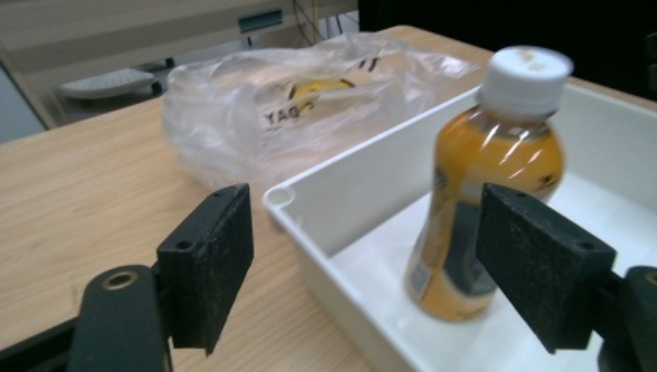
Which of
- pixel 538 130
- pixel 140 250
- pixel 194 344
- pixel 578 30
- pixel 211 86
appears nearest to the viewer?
pixel 194 344

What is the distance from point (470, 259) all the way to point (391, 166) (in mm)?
109

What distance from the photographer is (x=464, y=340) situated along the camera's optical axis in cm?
21.6

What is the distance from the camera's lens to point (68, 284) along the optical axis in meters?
0.255

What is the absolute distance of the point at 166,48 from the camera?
1.327 m

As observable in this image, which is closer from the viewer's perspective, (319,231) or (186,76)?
(319,231)

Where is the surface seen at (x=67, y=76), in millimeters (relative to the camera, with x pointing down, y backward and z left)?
(-388, -1182, 927)

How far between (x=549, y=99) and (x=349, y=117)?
0.452ft

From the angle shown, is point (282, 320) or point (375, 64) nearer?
point (282, 320)

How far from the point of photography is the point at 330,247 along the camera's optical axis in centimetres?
26.5

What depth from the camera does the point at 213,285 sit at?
7.4cm

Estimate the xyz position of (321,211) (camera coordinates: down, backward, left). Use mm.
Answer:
(18, -243, 5)

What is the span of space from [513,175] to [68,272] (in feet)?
1.039

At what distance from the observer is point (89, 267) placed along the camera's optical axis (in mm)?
266

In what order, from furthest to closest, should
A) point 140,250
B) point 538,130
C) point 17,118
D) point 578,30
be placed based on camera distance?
point 17,118
point 578,30
point 140,250
point 538,130

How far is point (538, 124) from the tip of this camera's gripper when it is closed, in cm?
8.9

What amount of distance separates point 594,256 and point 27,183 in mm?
459

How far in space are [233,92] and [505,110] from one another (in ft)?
0.886

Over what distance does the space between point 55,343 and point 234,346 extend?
0.179 meters

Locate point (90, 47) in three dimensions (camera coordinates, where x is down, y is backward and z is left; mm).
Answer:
(-490, -1175, 840)

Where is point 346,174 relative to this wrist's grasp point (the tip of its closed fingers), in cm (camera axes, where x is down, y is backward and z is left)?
(-1.6, -12.8, -0.3)

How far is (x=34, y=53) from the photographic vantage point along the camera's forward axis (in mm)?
1097

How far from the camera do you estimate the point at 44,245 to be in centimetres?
28.3

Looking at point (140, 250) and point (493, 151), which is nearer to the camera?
point (493, 151)

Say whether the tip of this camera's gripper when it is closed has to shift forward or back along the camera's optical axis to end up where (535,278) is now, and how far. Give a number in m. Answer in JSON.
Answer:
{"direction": "back", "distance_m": 0.038}

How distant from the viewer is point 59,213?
31.2 cm

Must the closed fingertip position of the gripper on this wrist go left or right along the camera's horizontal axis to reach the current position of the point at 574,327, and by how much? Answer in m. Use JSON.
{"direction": "right", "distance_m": 0.041}
